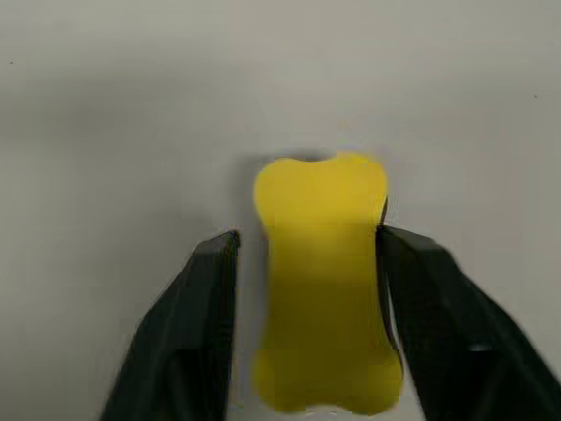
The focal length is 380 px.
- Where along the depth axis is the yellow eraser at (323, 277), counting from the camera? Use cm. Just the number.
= 10
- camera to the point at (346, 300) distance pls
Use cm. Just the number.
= 9
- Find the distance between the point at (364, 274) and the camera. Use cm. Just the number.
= 10
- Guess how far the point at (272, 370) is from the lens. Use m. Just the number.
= 0.09
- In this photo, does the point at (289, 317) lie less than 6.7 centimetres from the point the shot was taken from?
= No.
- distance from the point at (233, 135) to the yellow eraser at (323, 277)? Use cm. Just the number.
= 7
